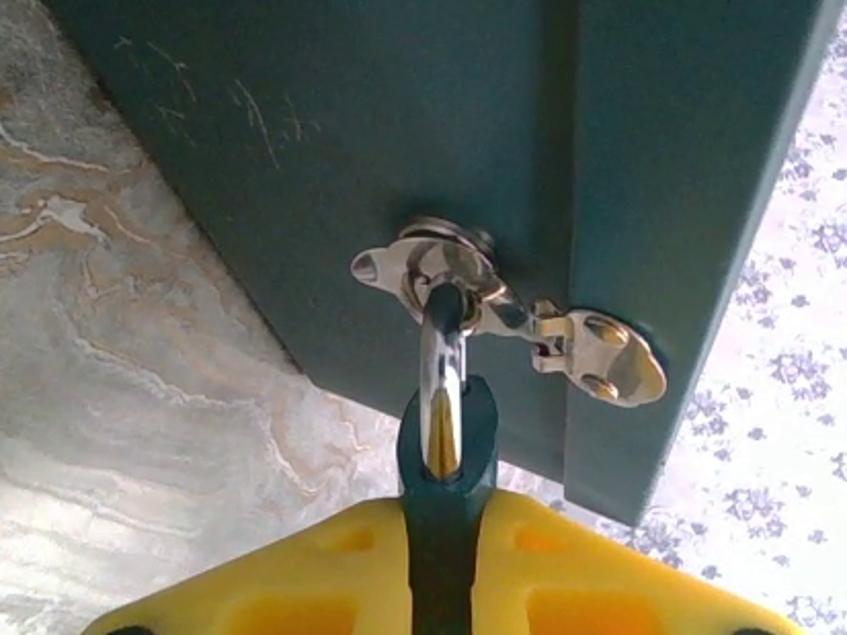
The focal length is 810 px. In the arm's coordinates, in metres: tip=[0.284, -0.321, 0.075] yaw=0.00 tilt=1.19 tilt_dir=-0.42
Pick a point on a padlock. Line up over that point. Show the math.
Padlock: pixel (446, 466)
Spot straight below the gripper: (43, 372)
Error right in the image ≈ 0.001 m
Error up in the image ≈ 0.017 m (measured parallel to the ground, though from here the point appears below the landing spot)
Image right, in the arm's axes = (cos(yaw), sin(yaw)) = (cos(0.00), sin(0.00)) = (1.000, 0.000)
Image up, in the arm's axes = (-sin(yaw), cos(yaw)) = (0.000, 1.000)
Move = error right × image right + error up × image up = 0.001 × (1.000, 0.000) + 0.017 × (0.000, 1.000) = (0.001, 0.017) m
Target = tip + move = (0.284, -0.321) + (0.001, 0.017) = (0.285, -0.304) m
Length of the move = √(0.001² + 0.017²) = 0.017 m
Lined up to begin with (within 0.02 m)? 0.017 < 0.02, so yes
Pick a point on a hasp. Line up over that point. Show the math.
Hasp: pixel (526, 326)
Spot straight below the gripper: (43, 372)
Error right in the image ≈ 0.025 m
Error up in the image ≈ 0.011 m
Image right, in the arm's axes = (cos(yaw), sin(yaw)) = (cos(0.00), sin(0.00)) = (1.000, 0.000)
Image up, in the arm's axes = (-sin(yaw), cos(yaw)) = (0.000, 1.000)
Move = error right × image right + error up × image up = 0.025 × (1.000, 0.000) + 0.011 × (0.000, 1.000) = (0.025, 0.011) m
Target = tip + move = (0.284, -0.321) + (0.025, 0.011) = (0.309, -0.310) m
Length of the move = √(0.025² + 0.011²) = 0.027 m
Lined up to begin with (within 0.02 m)? 0.027 ≥ 0.02, so no
